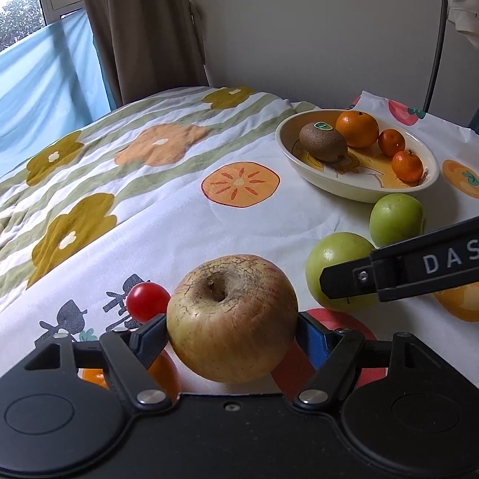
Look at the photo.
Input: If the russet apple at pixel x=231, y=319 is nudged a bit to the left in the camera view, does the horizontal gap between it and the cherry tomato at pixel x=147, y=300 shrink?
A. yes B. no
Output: A. yes
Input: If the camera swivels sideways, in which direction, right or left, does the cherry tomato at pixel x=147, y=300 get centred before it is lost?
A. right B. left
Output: B. left
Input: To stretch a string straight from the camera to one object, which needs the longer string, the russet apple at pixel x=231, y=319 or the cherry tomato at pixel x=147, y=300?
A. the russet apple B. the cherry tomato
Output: B. the cherry tomato
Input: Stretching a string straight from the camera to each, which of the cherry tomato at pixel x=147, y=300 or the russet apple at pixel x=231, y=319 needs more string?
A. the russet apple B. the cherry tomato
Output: B. the cherry tomato
